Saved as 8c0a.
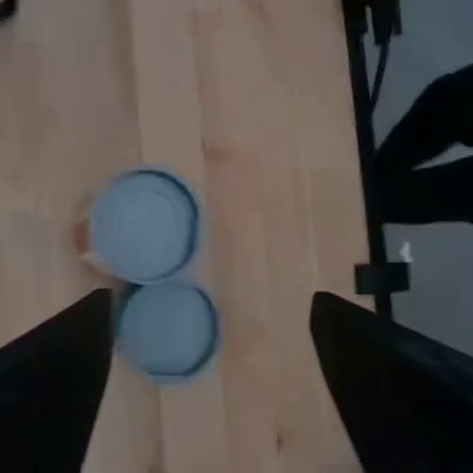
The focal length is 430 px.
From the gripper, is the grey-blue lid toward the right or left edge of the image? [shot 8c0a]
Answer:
Left
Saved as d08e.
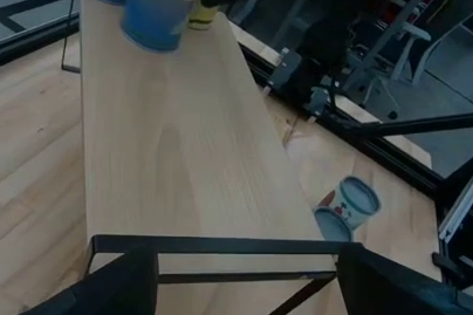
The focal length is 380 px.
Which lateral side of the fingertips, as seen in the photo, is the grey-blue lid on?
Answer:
Right
